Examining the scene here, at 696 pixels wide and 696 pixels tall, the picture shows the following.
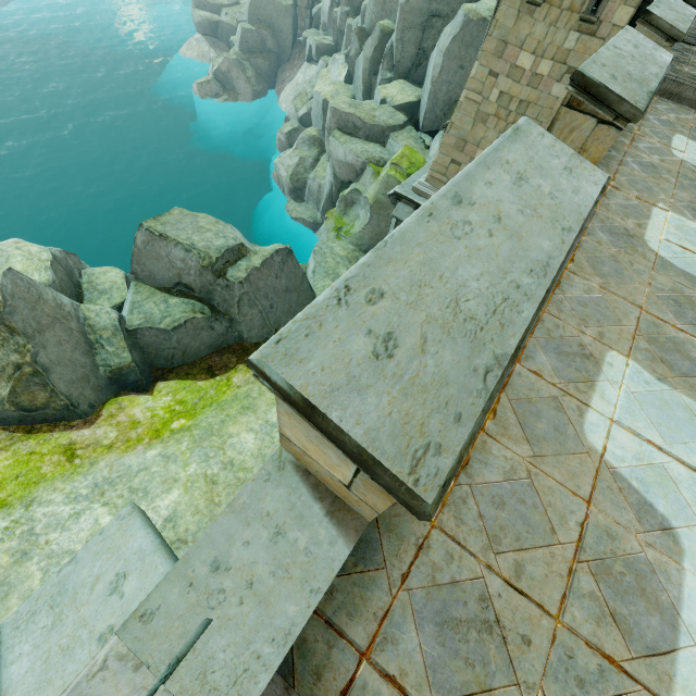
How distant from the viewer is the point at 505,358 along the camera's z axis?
4.08 ft

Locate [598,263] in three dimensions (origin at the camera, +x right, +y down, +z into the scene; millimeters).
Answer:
(3320, -1116, 4609)

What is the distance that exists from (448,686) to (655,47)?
6.44 meters

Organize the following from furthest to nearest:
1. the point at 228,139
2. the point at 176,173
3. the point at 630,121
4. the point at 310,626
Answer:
the point at 176,173
the point at 228,139
the point at 630,121
the point at 310,626

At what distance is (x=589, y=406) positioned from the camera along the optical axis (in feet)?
11.0

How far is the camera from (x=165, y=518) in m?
9.84

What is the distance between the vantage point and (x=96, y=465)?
10625 millimetres

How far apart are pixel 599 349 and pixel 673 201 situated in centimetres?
425

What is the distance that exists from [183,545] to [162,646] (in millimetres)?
10057

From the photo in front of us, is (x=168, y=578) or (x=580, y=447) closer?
(x=168, y=578)

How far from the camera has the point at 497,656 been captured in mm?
2199

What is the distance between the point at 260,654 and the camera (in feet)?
4.54

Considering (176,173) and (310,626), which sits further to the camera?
(176,173)

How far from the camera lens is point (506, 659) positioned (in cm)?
220

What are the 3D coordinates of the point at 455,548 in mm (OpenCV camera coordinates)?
(772, 1446, 2508)

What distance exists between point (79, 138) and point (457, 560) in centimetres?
6479

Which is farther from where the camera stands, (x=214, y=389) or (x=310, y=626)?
(x=214, y=389)

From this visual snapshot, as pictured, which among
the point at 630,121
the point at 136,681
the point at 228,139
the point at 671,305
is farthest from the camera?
the point at 228,139

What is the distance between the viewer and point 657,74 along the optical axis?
11.4 feet

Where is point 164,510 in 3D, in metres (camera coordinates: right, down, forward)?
(-5.25, 4.65, 9.96)

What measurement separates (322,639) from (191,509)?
9.63 metres

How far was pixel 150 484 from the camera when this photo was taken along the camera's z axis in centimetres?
1042

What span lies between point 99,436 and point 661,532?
13.8 meters
